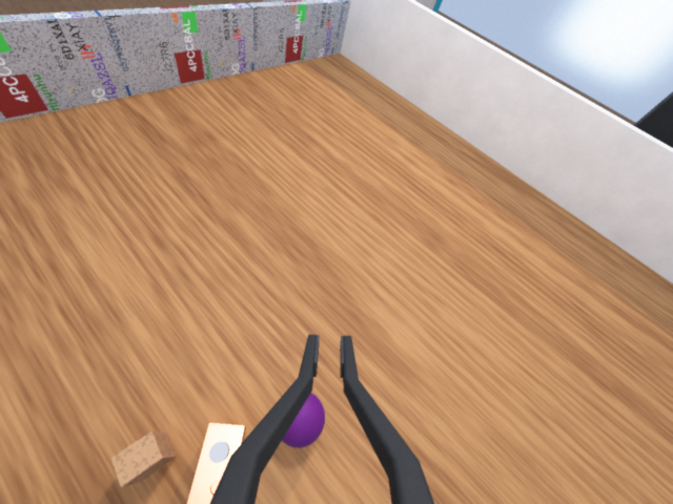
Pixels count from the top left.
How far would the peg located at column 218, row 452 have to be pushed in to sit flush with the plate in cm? 2
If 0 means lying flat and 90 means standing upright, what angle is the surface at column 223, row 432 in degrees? 0
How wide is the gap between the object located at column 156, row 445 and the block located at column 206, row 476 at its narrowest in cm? 3
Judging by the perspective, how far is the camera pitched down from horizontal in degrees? 54
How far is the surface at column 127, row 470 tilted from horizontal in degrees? 0
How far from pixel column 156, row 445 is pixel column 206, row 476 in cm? 5
